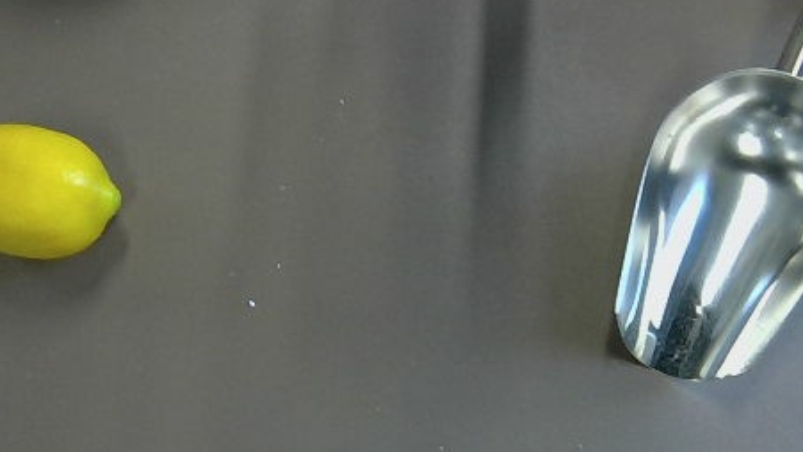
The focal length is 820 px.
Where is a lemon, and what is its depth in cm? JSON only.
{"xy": [20, 189], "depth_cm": 37.4}
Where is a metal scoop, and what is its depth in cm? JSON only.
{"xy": [748, 198], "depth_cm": 39.3}
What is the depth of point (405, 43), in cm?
44.8
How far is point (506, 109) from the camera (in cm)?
43.6
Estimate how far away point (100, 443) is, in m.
0.404
